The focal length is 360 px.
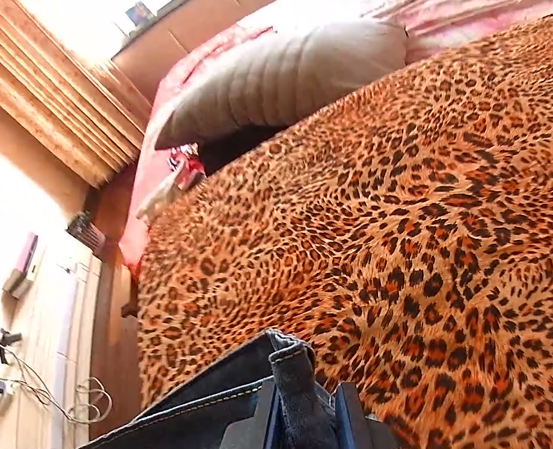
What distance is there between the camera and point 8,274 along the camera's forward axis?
1.581m

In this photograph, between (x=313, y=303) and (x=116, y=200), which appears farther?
(x=116, y=200)

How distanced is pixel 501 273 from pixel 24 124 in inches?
122.70

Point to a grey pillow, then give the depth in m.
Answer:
(284, 76), 0.638 m

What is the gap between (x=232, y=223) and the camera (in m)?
0.457

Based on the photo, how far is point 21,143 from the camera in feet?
7.470

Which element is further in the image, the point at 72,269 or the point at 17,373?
the point at 72,269

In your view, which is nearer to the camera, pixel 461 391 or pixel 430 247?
pixel 461 391

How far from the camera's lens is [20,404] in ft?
3.476

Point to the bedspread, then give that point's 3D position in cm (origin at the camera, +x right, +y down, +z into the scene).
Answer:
(500, 248), at (18.6, 1.3, 25.7)

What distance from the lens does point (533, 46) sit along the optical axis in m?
0.393

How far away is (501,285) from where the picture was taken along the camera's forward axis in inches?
9.46

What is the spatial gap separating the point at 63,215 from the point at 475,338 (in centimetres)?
266.3

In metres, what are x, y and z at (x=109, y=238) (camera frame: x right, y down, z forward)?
(-1.080, 0.055, 2.148)

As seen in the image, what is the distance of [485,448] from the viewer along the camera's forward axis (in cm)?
17.6

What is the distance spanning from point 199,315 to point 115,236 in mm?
1961

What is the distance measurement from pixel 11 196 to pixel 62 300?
96.4 centimetres

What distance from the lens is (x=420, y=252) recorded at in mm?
294

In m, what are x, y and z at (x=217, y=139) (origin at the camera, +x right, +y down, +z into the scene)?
(-0.126, -0.184, 0.740)
